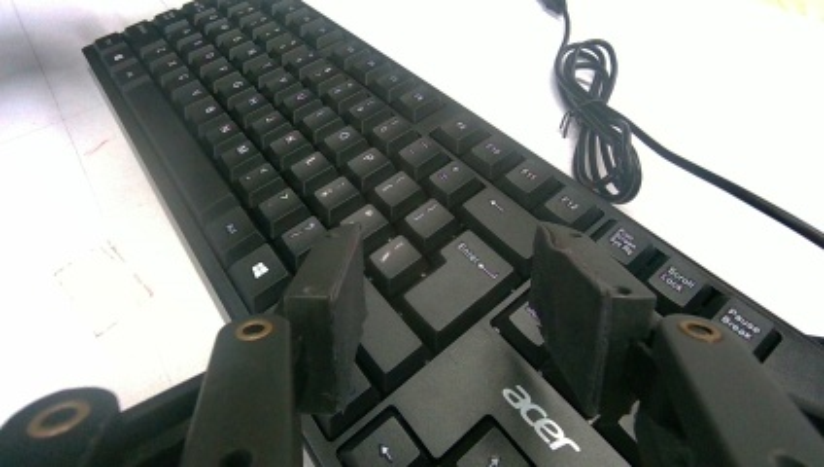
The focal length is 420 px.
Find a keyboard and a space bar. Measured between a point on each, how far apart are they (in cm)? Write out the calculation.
Keyboard: pixel (296, 137), depth: about 18.2 cm
Space bar: pixel (201, 185), depth: about 17.2 cm
Difference across the image: about 4.2 cm
Depth difference = 18.2 - 17.2 = 1.0 cm
Total distance = sqrt(difference across the image^2 + depth difference^2) = sqrt(4.2^2 + 1.0^2) = 4.3 cm
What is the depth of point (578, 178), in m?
0.184
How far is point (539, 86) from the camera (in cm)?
23.0
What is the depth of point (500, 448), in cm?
10.7
